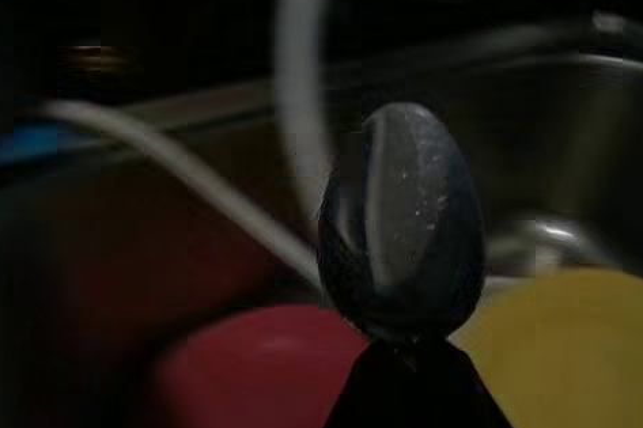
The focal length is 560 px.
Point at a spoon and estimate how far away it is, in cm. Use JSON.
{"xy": [400, 219], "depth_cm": 9.9}
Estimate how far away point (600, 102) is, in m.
0.47
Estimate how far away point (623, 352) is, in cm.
36.2
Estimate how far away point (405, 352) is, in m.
0.10
